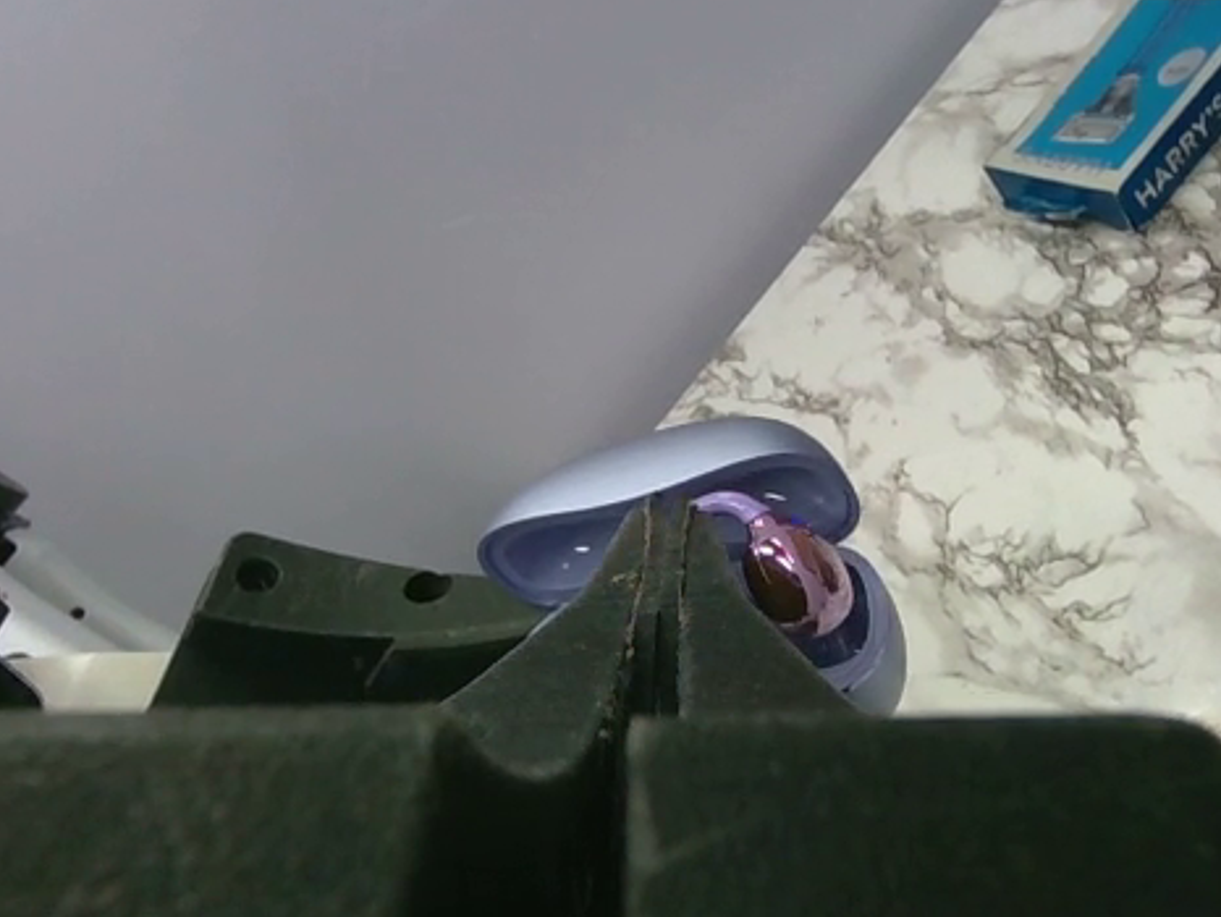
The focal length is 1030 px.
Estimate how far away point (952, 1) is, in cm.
84.0
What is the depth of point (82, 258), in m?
0.621
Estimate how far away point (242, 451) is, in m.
0.694
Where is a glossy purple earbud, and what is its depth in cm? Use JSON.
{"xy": [797, 580], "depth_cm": 14.0}
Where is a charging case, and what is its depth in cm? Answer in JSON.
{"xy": [546, 541], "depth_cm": 16.6}
